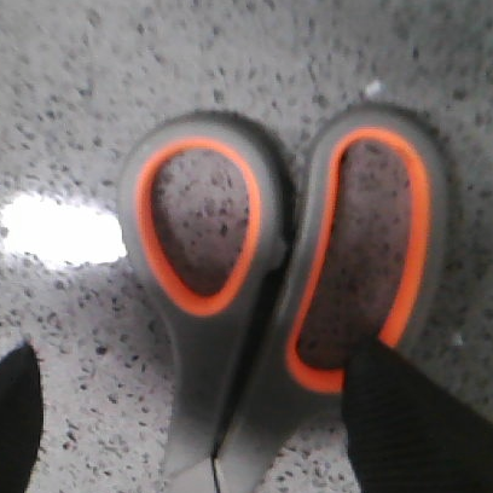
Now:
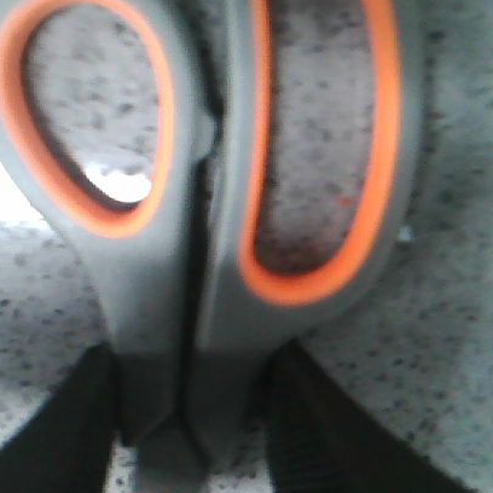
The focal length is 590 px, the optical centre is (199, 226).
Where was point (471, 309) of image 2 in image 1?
out of view
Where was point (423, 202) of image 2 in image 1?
[473, 315]
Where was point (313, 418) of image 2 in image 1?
on the gripper
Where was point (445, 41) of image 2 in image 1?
out of view
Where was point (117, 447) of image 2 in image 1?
on the gripper
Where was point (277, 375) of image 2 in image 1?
on the gripper
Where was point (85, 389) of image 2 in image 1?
on the gripper
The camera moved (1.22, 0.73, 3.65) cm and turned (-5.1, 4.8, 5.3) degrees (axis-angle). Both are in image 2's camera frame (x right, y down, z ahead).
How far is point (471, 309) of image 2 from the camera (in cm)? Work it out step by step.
In image 1: out of view, so can't triangulate
Depth ≈ 12.1 cm
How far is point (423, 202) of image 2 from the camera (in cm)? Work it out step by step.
In image 1: (473, 315)
Lens distortion: small
Without the rotation = (473, 315) rotated by (5.1, -4.8, -5.3) degrees = (418, 237)
Disparity in y = 237 - 202 = 35 px
Pixels from centre = 237 - 226 = 11 px
Depth = (focal length * move down - pixels from centre * move ahead) / disparity = (590 * 0.73 - 11 * 3.65) / 35 = (430.7 - 40.15) / 35 = 390.55 / 35 = 11.2 cm
